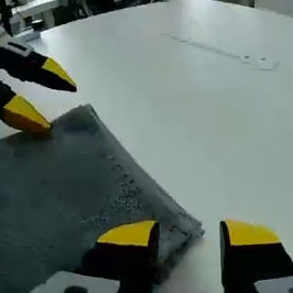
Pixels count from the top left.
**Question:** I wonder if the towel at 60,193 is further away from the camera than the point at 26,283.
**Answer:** Yes

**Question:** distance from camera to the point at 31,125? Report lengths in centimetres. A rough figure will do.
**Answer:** 21 cm

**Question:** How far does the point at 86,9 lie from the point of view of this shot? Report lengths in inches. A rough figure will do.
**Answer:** 78 in

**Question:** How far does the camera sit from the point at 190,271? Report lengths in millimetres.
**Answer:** 150 mm

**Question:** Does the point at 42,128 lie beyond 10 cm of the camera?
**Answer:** Yes

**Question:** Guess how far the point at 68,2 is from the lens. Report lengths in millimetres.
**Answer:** 1684 mm

